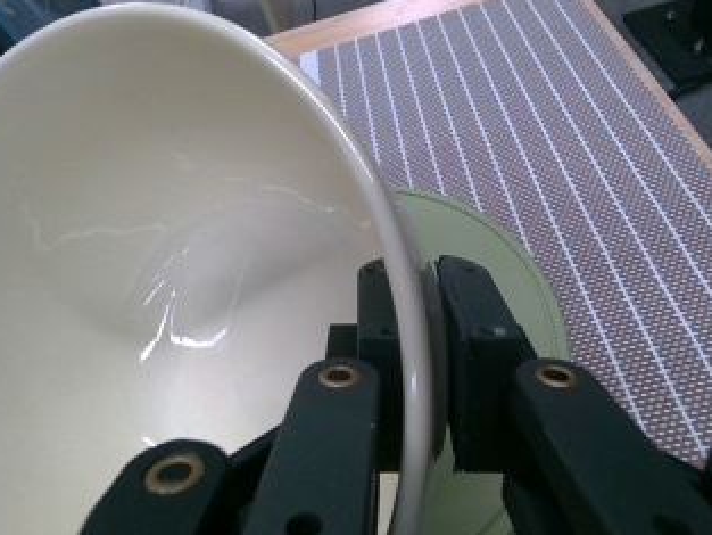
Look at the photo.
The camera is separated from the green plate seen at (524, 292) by 171 millimeters.
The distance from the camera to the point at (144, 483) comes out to 56 millimeters.
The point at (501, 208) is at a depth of 201 millimeters.
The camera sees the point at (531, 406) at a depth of 63 millimeters.
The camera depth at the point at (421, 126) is 240 millimeters.
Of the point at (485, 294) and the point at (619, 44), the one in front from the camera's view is the point at (485, 294).
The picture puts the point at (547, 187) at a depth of 200 millimeters.
